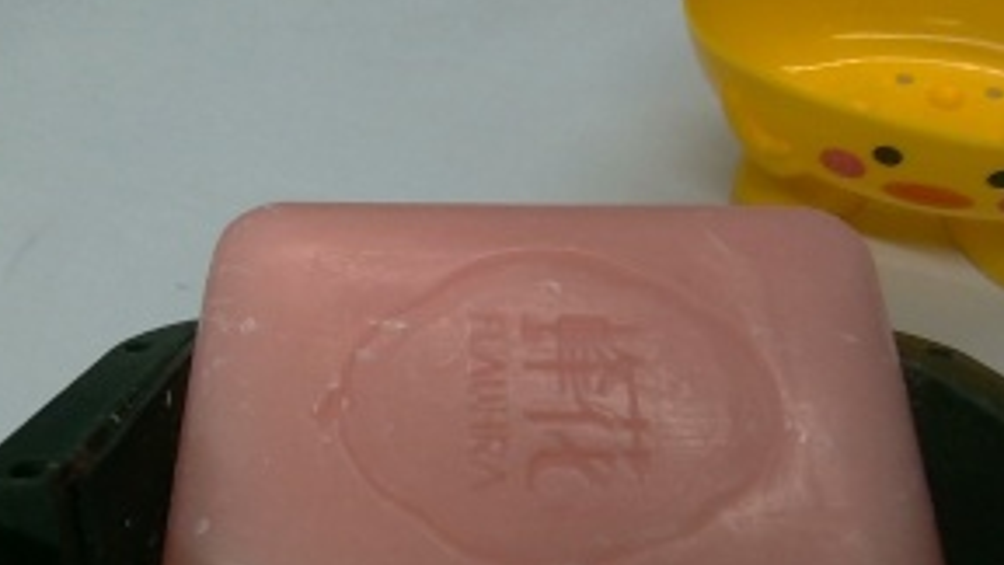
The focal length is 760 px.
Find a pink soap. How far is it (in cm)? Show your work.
Location: (549, 469)
Endpoints: (183, 448), (915, 448)
Size in pixels = 915 - 183 = 732 px
Real size: about 7.2 cm
Depth = focal length * real size / size in pixels = 760 * 7.2 / 732 = 7.5 cm
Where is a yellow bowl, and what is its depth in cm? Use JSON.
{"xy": [953, 57], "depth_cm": 18.6}
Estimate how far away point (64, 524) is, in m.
0.064
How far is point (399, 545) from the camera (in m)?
0.069
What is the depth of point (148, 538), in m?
0.076
